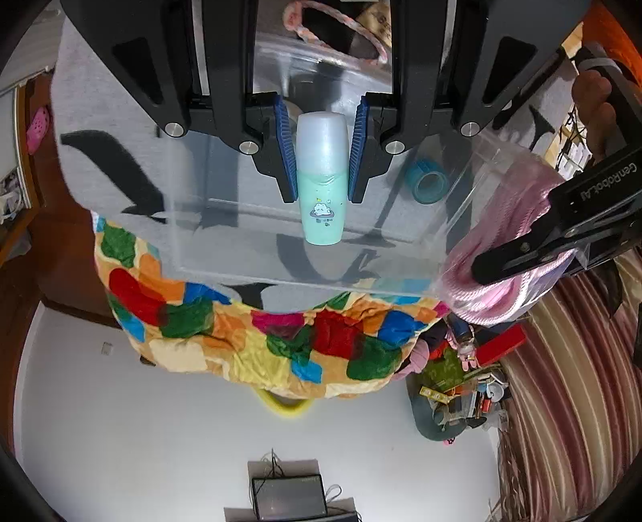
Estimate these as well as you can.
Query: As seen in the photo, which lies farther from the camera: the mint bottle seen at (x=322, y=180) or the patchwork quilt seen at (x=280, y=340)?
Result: patchwork quilt
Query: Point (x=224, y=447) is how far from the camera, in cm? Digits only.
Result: 102.7
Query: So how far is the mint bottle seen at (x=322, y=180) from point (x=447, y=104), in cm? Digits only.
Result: 6.2
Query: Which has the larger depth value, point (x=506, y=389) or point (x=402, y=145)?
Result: point (x=506, y=389)
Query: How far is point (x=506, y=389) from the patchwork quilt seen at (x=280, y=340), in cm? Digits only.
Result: 187.8
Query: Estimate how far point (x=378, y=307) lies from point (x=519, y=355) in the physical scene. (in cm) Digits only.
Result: 152.8
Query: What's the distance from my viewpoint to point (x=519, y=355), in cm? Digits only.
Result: 126.3
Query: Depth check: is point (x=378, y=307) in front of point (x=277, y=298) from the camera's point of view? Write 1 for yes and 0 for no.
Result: 0
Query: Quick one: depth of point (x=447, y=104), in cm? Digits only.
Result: 6.0
